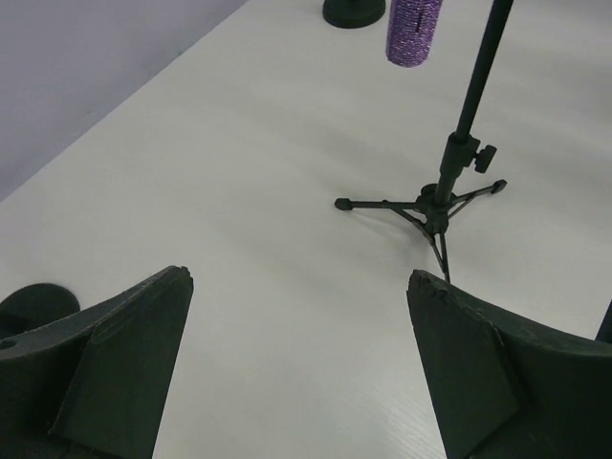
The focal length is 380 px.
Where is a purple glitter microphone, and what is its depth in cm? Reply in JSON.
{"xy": [413, 18], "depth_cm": 27.2}
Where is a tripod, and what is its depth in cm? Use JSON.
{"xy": [438, 205], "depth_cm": 35.8}
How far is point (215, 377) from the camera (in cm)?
37.3
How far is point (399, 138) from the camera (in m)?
0.496
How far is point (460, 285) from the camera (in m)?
0.389
